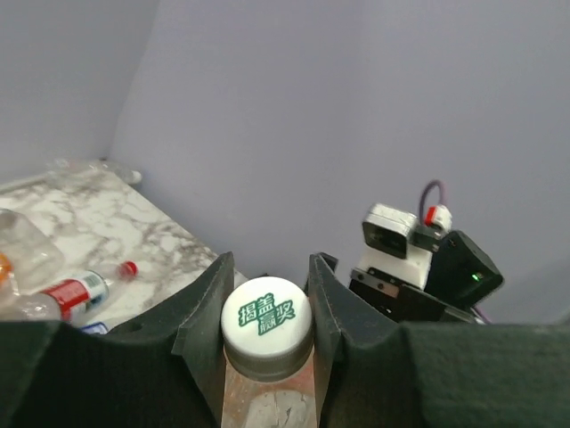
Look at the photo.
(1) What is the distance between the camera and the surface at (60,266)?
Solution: 605 millimeters
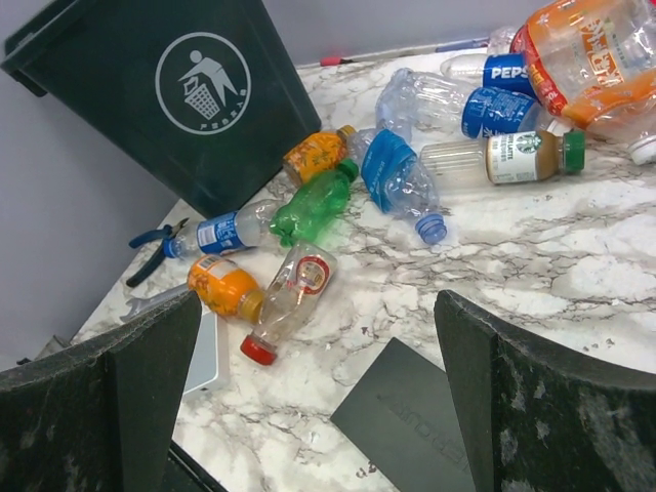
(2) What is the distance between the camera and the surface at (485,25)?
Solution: 634 millimeters
